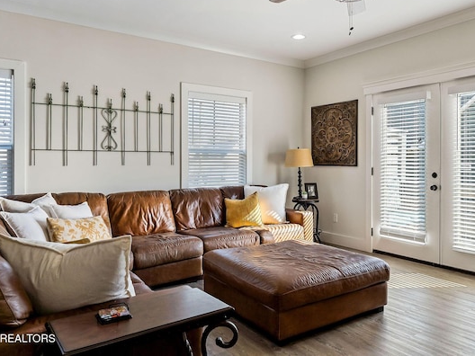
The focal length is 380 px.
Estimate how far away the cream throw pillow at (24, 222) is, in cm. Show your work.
Endpoints: (1, 216), (47, 216)
True size: about 33.9 cm
Size in the image = 47 - 1 = 46 px
Distance = focal length * true size / size in the image = 380 * 33.9 / 46 = 280.0 cm
